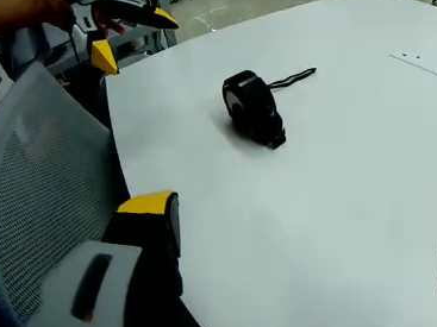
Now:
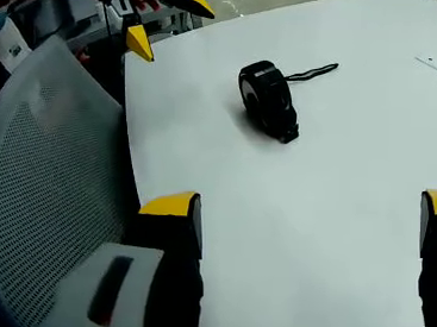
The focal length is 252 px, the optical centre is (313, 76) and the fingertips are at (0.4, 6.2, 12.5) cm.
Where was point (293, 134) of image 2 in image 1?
[280, 139]
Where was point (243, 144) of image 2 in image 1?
[231, 153]
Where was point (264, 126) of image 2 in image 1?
[251, 133]
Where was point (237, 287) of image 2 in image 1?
[233, 289]
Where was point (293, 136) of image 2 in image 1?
[281, 141]
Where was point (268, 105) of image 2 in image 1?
[254, 113]
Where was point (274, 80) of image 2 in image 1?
[258, 88]
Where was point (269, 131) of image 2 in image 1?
[256, 138]
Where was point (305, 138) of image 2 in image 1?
[292, 143]
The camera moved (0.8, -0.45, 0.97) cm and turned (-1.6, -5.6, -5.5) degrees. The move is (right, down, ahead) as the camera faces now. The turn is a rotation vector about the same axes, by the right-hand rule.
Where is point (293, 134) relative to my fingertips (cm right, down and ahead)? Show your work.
In image 1: (280, 139)
Lens distortion: small
Corrected for the turn = (280, 139) rotated by (1.6, 5.6, 5.5) degrees = (299, 129)
Shift in x = 299 − 293 = 6 px, too small to triangulate
Depth ≈ 32.4 cm
Right of the camera = (x − centre x) × depth ÷ focal length = (293 − 313) × 32.4 ÷ 252 = -2.6 cm
Down from the camera = (y − centre y) × depth ÷ focal length = (134 − 76) × 32.4 ÷ 252 = 7.5 cm
From the fingertips = (right, down, depth) − fingertips = (-2.6, 7.5, 32.4) − (0.4, 6.2, 12.5) = (-3.0, 1.3, 19.9) cm
If I closed now, would that point be between the fingertips? no
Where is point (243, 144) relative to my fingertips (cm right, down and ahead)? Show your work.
In image 1: (231, 153)
Lens distortion: too large to triangulate
Depth ≈ 31.9 cm
Right of the camera ≈ -9.3 cm
Down from the camera ≈ 9.1 cm
From the fingertips = (right, down, depth) − fingertips = (-9.3, 9.1, 31.9) − (0.4, 6.2, 12.5) = (-9.7, 2.9, 19.4) cm
If I closed now, would that point be between the fingertips? no
